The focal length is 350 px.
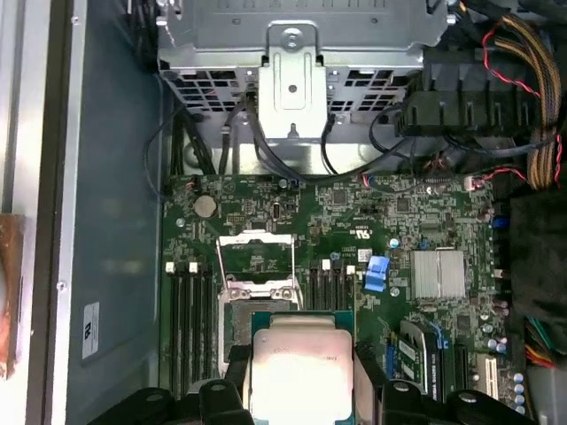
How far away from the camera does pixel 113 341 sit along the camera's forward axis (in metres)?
0.234

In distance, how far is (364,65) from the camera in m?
0.253

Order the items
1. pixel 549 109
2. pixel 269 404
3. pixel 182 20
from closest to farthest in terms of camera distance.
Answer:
pixel 269 404
pixel 182 20
pixel 549 109

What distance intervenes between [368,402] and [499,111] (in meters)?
0.233

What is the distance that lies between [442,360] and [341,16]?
0.291 metres

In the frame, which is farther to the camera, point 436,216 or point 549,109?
point 436,216

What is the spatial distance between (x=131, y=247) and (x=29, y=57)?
25.3cm

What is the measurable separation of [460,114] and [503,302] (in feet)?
0.558

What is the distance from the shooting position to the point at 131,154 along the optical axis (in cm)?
26.2

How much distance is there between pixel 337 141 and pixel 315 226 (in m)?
0.088

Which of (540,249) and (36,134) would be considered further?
(36,134)

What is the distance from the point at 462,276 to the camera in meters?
0.305

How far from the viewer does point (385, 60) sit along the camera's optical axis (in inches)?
9.94

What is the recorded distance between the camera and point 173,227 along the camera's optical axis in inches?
12.70

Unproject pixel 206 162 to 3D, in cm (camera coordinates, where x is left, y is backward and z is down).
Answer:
(7.2, -33.7, -5.2)

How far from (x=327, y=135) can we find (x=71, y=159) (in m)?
0.230

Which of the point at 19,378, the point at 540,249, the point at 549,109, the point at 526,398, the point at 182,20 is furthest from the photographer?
the point at 19,378

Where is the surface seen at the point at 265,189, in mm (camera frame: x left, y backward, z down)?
(15, -325, -24)

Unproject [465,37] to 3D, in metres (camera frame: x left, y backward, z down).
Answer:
(-0.128, -0.242, -0.124)

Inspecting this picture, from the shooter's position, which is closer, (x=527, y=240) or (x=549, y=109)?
(x=549, y=109)

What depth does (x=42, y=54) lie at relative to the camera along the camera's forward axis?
1.166ft

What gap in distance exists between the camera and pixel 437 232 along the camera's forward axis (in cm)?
32.0

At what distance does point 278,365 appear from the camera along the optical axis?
0.147 meters
